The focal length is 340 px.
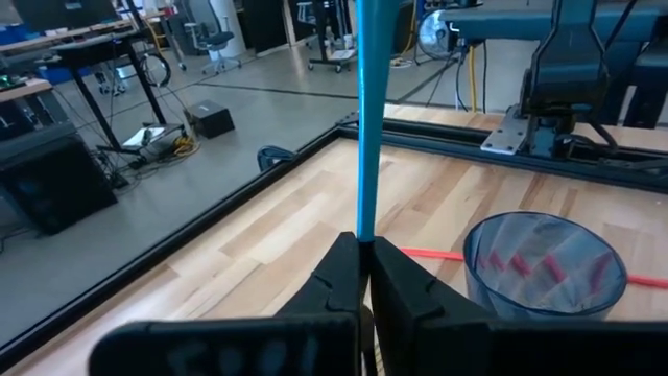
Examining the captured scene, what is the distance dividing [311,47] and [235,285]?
5511 millimetres

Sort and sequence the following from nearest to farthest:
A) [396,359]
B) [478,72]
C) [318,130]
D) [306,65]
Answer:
[396,359]
[478,72]
[318,130]
[306,65]

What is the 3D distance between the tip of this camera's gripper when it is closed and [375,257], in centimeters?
2.1

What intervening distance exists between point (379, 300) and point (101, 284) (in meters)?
0.45

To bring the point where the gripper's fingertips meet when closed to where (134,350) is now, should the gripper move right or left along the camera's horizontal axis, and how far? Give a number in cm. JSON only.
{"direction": "left", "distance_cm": 3.2}

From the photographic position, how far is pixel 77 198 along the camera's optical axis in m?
2.21

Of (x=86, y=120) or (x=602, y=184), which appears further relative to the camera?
(x=86, y=120)

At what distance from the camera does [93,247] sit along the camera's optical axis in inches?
77.61

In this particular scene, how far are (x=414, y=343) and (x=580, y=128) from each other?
0.63 meters

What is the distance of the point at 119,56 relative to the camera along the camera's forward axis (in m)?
2.70

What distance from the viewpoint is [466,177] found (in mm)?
498

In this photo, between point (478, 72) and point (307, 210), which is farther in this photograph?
point (478, 72)

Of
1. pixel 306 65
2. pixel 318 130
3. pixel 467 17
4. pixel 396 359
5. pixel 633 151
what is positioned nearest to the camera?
pixel 396 359

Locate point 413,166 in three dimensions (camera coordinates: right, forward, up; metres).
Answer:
(0.124, 0.548, 0.040)

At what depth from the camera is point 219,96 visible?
13.710ft

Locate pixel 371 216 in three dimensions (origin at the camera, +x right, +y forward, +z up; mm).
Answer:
(10, 97, -7)

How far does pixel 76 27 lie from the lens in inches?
109.01

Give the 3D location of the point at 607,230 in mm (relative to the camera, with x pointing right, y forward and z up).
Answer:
(299, 370, -43)

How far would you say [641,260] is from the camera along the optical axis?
0.33 meters

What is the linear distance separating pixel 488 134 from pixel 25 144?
263.9cm

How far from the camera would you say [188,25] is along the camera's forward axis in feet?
15.83

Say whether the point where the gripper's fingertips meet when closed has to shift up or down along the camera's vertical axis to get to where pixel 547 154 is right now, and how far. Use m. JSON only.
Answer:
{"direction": "up", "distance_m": 0.071}

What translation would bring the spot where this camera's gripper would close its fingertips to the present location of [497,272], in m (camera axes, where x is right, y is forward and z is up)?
(0.110, 0.142, -0.041)

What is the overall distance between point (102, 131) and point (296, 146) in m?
1.80

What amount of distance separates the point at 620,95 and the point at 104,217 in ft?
8.70

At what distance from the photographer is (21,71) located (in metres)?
2.42

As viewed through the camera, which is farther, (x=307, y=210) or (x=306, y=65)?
(x=306, y=65)
